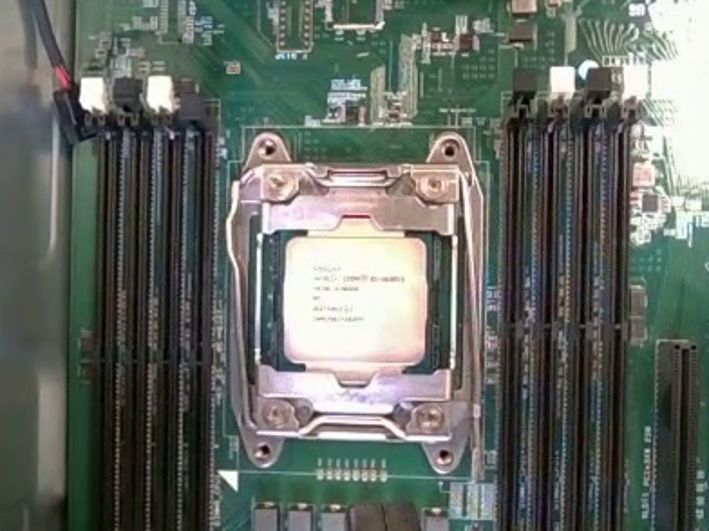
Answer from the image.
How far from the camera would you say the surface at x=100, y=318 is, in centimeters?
21.9
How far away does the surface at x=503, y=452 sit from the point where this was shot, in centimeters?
21.1
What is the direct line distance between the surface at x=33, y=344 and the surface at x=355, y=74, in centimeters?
12.7
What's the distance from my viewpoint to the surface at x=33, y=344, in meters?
0.206
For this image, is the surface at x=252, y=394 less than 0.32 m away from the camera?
yes
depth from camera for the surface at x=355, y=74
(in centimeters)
22.6
